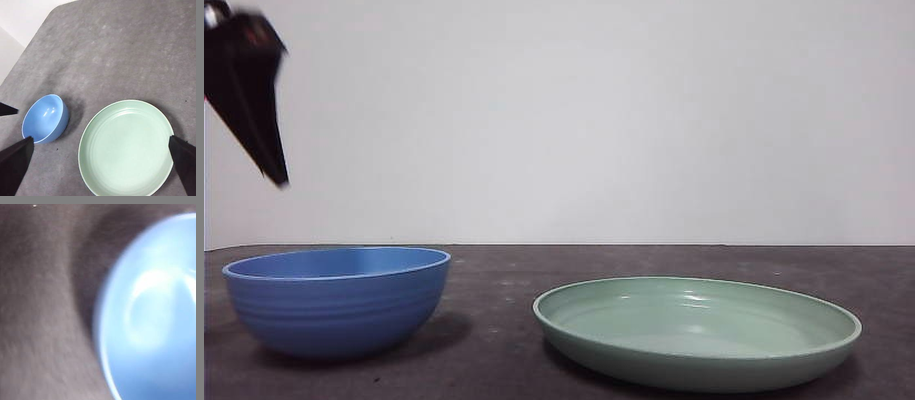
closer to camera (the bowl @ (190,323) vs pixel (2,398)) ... pixel (2,398)
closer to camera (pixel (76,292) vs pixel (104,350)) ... pixel (104,350)
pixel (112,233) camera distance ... 21.6 cm
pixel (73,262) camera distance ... 20.6 cm
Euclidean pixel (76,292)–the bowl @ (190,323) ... 9.6 cm
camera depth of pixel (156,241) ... 19.2 cm
